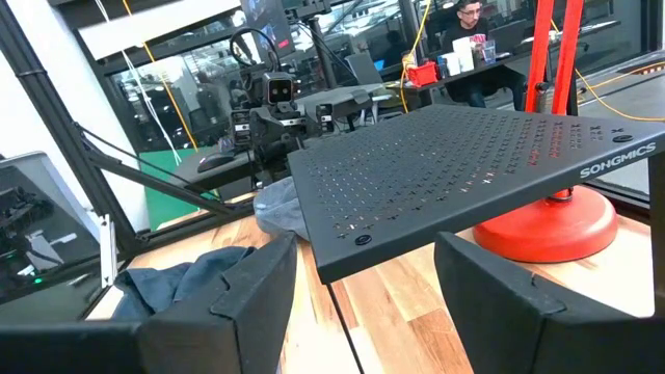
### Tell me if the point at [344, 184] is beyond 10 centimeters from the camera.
Yes

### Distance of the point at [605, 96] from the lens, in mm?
~3278 millimeters

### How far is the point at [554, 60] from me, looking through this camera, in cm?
~34.7 centimeters

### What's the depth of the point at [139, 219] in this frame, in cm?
~353.2 centimeters

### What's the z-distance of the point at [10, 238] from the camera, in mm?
~708 millimeters

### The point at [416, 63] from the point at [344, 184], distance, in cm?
~245.5 centimeters

